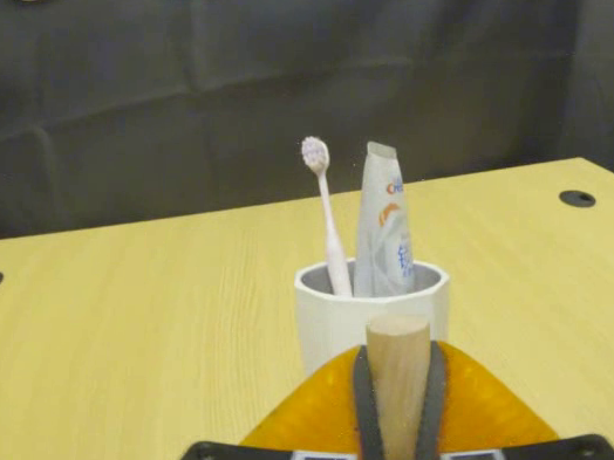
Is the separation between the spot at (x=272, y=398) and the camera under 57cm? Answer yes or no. Yes
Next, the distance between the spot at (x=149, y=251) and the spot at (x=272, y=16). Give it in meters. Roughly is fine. About 0.43m
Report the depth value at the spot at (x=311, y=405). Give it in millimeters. About 101mm
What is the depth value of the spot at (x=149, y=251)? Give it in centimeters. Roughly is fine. About 50cm
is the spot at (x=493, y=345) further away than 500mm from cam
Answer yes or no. No
